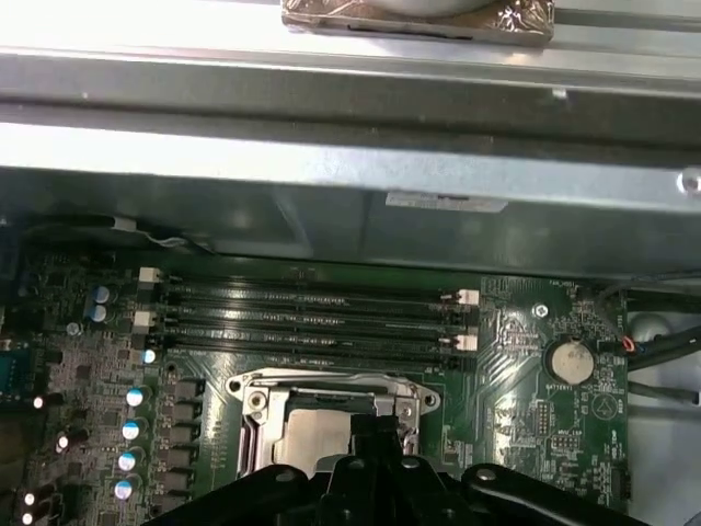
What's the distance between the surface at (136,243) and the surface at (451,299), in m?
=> The surface at (136,243) and the surface at (451,299) are 0.150 meters apart.
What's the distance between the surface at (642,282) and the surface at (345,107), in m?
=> The surface at (642,282) and the surface at (345,107) are 0.191 meters apart.
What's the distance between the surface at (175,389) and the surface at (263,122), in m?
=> The surface at (175,389) and the surface at (263,122) are 0.170 meters apart.
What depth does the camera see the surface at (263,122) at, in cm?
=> Along the camera's viewing axis, the surface at (263,122) is 6.9 centimeters out.
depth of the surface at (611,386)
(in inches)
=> Looking through the camera, the surface at (611,386) is about 8.2 inches away.
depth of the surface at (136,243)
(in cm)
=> Measured from the camera, the surface at (136,243) is 20.3 centimeters away.
